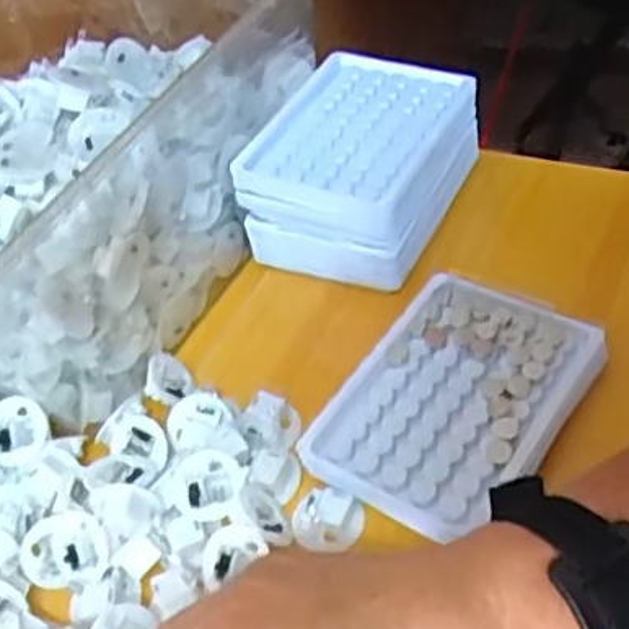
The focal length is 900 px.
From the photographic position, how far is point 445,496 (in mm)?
395

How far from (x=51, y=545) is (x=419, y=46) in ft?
4.281

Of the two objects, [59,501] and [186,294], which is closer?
[59,501]

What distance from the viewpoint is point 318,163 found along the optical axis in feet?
1.619

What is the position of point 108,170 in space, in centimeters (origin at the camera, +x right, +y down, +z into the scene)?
(-10.0, -7.0, 44.2)

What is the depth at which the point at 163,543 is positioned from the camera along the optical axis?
1.372 feet

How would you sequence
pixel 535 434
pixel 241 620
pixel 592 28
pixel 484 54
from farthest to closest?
pixel 484 54
pixel 592 28
pixel 535 434
pixel 241 620

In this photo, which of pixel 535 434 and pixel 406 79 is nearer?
pixel 535 434

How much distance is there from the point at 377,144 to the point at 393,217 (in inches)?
2.10

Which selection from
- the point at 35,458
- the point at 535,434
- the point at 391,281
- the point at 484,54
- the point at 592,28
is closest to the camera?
the point at 535,434

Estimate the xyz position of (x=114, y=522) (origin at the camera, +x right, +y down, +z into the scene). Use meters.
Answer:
(-0.089, 0.093, 0.417)

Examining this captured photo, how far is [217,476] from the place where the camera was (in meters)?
0.430

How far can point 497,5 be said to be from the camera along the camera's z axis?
1.393 metres

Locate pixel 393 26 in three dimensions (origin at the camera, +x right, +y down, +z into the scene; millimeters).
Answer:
(135, -489, 1507)

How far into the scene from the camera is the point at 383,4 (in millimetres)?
1443

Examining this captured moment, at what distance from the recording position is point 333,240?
49.9 cm

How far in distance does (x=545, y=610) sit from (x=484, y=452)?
124 mm

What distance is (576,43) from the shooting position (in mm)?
1436

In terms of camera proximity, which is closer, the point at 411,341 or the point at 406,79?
the point at 411,341

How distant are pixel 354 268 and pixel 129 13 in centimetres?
26.2

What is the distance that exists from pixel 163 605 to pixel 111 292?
6.02 inches

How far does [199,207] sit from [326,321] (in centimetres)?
11.0

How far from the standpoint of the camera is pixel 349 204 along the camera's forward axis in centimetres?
47.3
